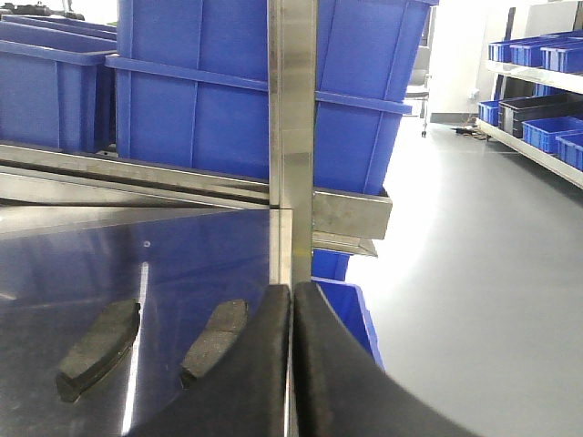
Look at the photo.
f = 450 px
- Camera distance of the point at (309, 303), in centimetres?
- roughly 10.3 centimetres
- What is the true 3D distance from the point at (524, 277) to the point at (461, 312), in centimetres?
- roughly 47.0 centimetres
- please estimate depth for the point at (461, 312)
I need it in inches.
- roughly 74.0 inches
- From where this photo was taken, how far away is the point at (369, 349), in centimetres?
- roughly 111.8 centimetres
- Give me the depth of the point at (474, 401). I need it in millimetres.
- roughly 1445 millimetres
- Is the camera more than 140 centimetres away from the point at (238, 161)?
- no
